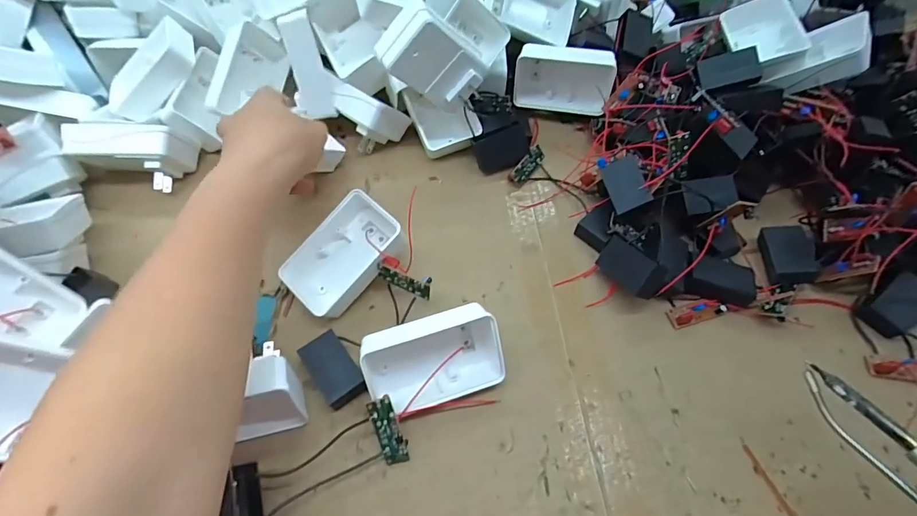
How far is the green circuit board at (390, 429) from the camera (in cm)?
28.9
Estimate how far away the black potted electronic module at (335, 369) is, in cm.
31.5
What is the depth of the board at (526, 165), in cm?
42.2
